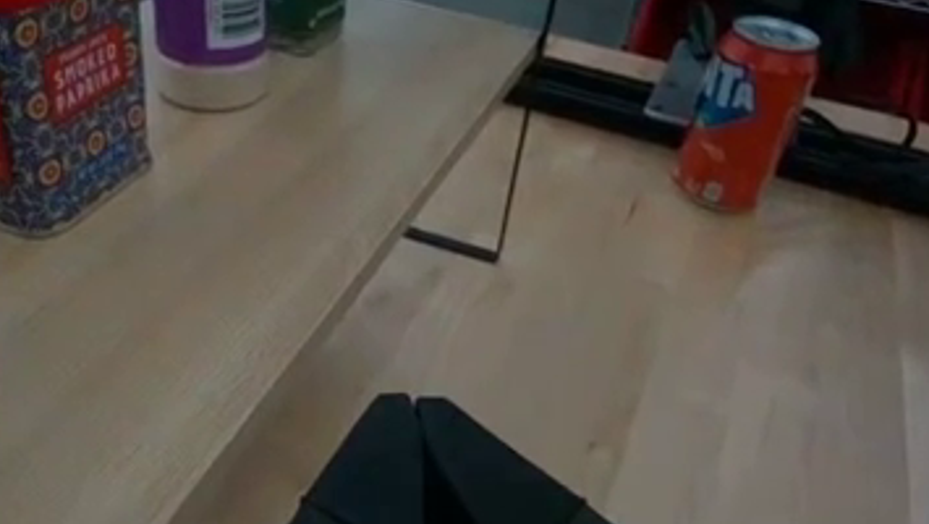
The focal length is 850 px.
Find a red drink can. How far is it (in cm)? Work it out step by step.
Location: (760, 77)
Edge pixels: (705, 205), (783, 22)
Size in the image = √((783 - 705)² + (205 - 22)²) = 199 px
True size ≈ 13.0 cm
Distance = focal length · true size / size in the image = 850 · 13.0 / 199 = 55.5 cm
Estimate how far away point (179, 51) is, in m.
0.338
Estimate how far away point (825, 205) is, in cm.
63.7
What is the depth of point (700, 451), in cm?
42.9
